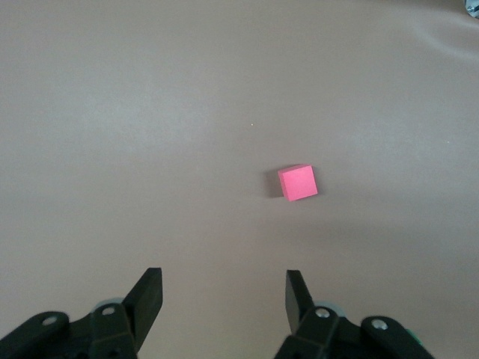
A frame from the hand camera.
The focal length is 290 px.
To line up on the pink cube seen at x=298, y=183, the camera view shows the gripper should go up.
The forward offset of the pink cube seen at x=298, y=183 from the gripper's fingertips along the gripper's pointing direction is 416 millimetres.
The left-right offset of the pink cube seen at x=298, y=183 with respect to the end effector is 121 millimetres to the right.
